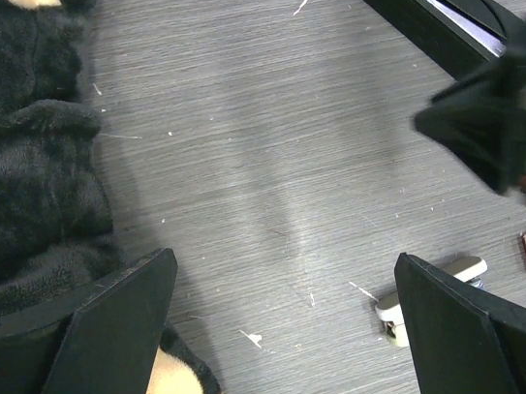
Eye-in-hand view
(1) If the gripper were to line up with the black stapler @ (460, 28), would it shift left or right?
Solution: right
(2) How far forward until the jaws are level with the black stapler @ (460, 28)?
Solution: about 24.0 centimetres
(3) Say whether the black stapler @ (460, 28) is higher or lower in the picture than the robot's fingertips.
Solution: higher
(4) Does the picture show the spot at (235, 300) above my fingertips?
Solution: no
